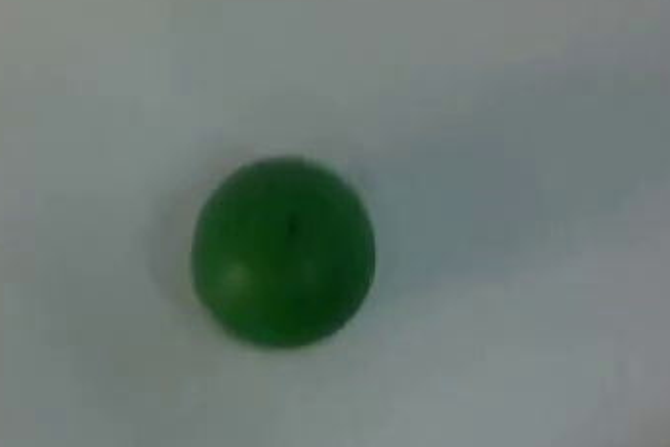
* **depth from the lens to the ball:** 10 inches
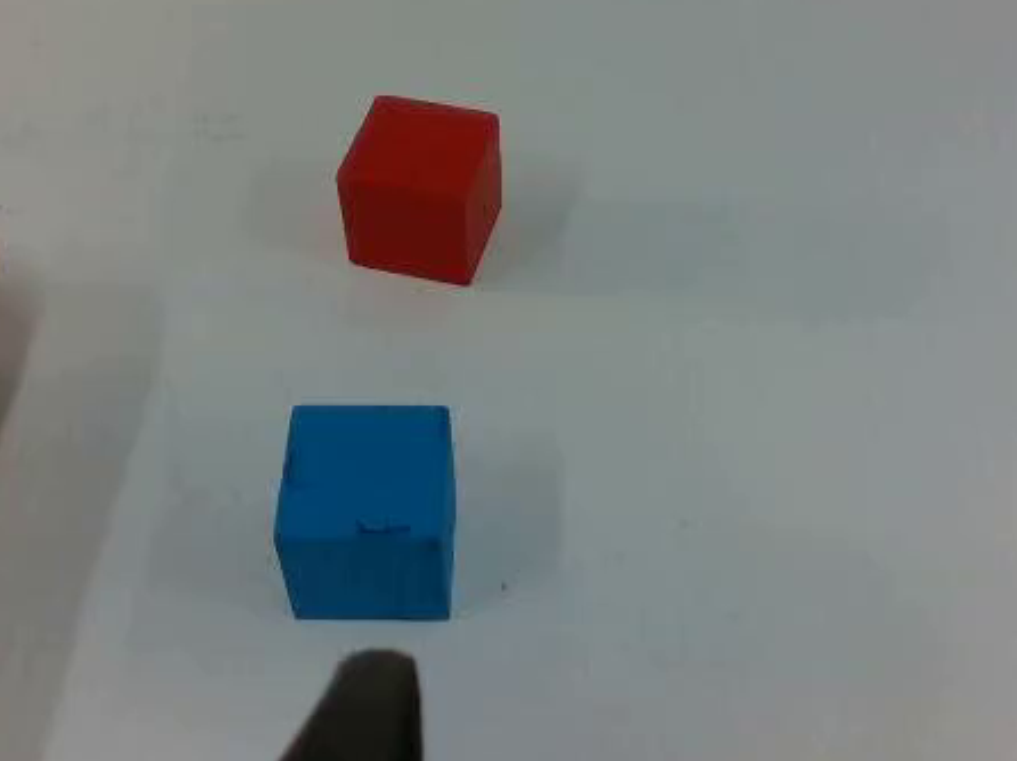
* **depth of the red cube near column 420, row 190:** 19 inches
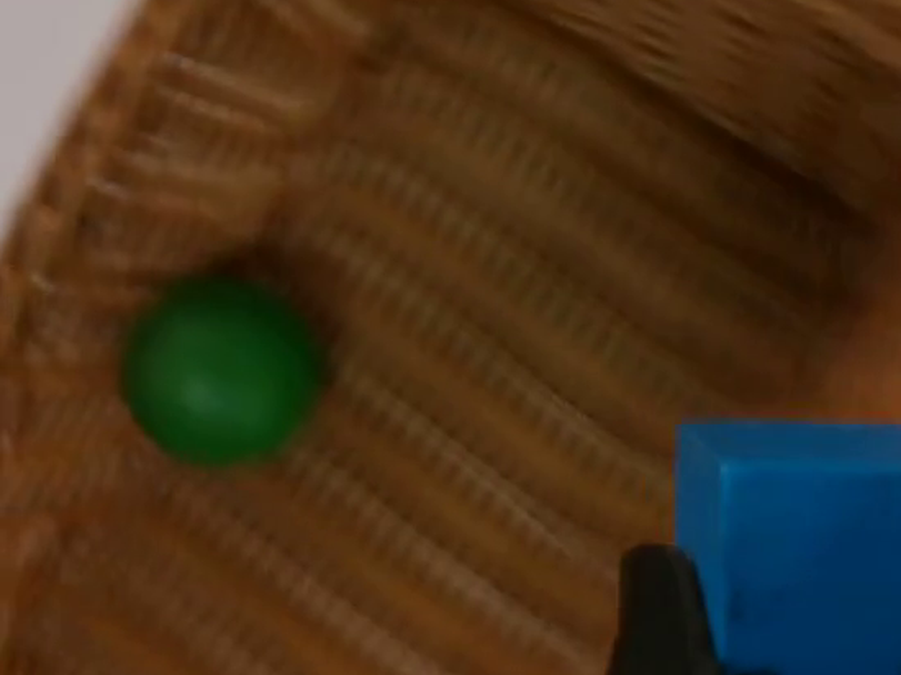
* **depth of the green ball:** 8 inches
